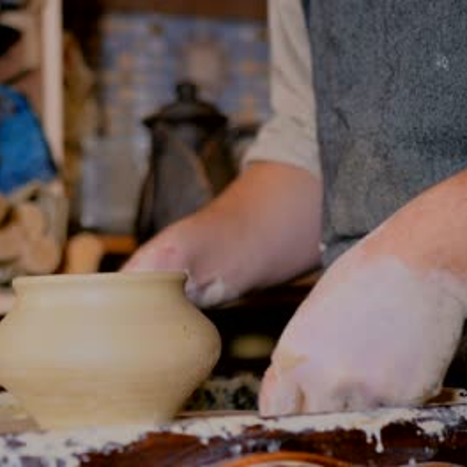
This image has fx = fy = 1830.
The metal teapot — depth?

2.42 m

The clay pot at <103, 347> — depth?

1.22 m

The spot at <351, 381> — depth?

1.20 m

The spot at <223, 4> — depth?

2.75 m

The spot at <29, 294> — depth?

1.27 m

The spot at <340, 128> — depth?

1.61 m

